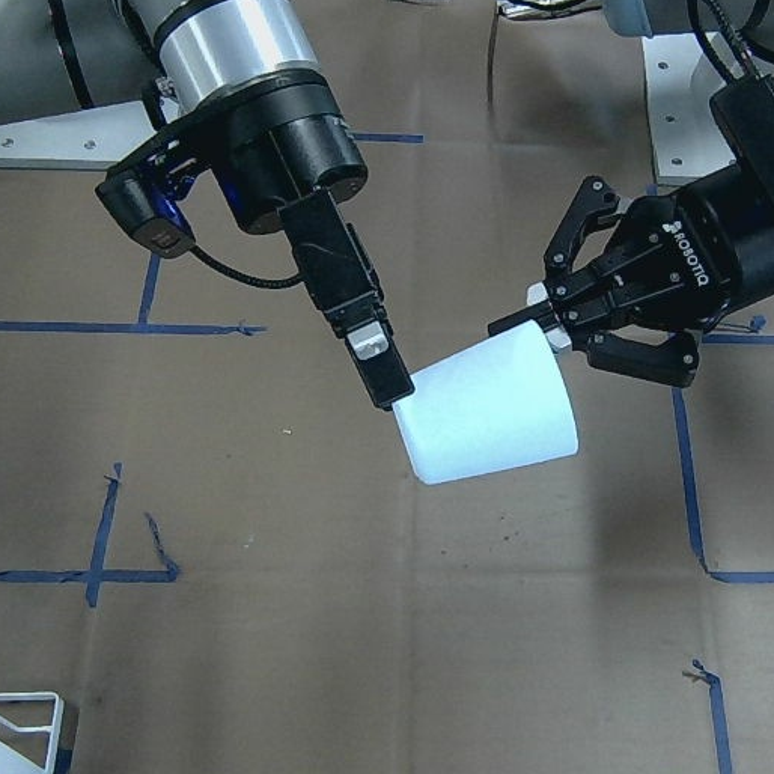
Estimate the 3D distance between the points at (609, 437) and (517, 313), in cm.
37.9
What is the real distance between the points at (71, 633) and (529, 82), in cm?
71.3
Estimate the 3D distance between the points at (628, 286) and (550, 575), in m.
0.361
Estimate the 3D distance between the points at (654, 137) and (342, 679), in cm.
64.4
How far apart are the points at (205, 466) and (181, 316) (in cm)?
15.7
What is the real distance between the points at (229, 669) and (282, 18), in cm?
48.8
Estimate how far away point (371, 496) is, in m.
0.885
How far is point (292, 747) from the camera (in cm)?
77.9
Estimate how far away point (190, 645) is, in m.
0.819
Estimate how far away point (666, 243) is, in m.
0.568
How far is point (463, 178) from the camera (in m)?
1.073
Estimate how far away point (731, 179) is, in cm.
55.3
